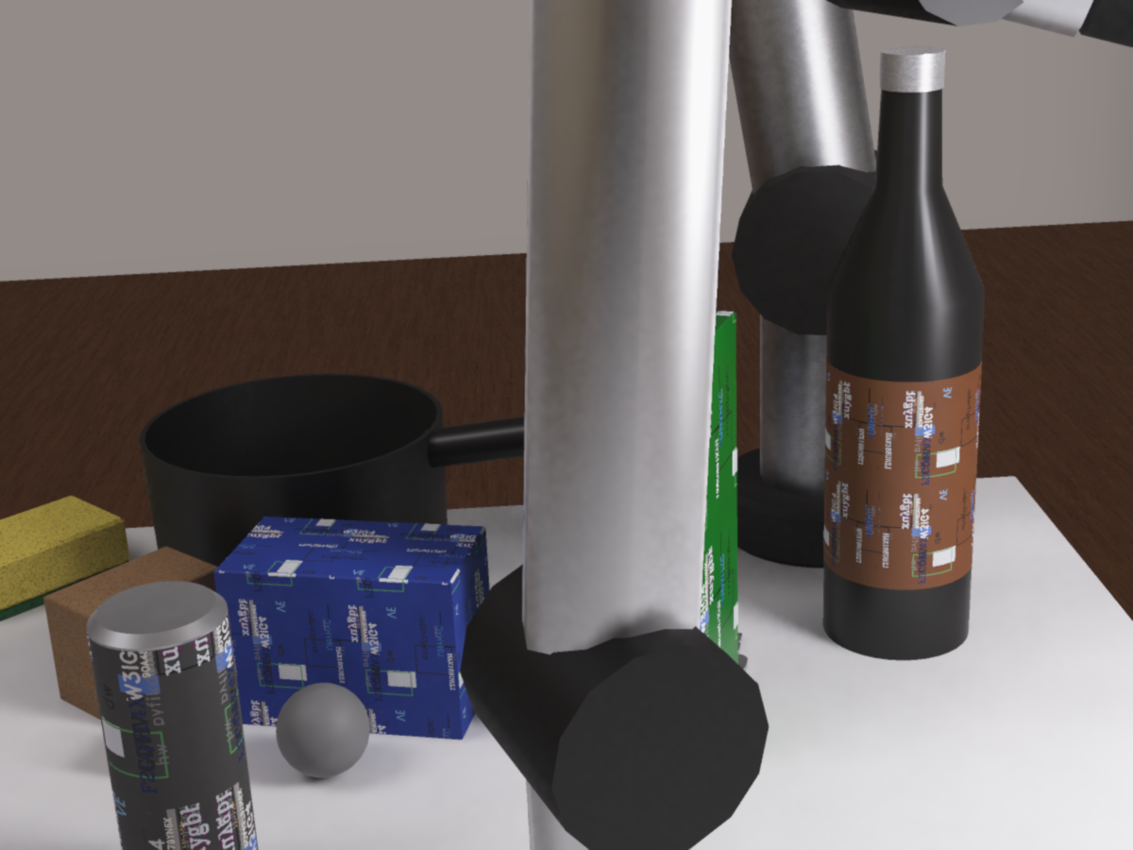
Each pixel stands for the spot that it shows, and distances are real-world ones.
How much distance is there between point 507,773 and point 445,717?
45 millimetres

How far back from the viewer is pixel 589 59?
1.478 ft

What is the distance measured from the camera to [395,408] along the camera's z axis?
100.3 centimetres

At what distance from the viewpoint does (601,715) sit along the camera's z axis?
49.3cm

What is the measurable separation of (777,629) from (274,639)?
0.268 m

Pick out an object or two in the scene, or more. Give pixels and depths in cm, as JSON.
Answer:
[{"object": "ball", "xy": [323, 730], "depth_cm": 74.0}]

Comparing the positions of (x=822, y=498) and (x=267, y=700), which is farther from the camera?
(x=822, y=498)

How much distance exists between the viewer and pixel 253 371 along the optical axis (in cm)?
438.9

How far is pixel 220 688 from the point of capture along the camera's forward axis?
63.2cm

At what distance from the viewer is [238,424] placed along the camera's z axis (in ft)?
3.314

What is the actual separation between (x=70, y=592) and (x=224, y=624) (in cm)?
22.5

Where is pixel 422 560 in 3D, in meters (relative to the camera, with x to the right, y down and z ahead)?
(-0.068, 0.064, 0.783)

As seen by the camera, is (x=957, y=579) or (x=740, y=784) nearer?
(x=740, y=784)

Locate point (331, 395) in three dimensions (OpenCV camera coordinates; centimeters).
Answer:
(-14.4, -1.8, 101.8)

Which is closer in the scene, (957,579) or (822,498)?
(957,579)

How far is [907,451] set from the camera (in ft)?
2.635

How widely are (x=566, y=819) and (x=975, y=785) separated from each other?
300 mm

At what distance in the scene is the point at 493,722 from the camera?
1.777ft
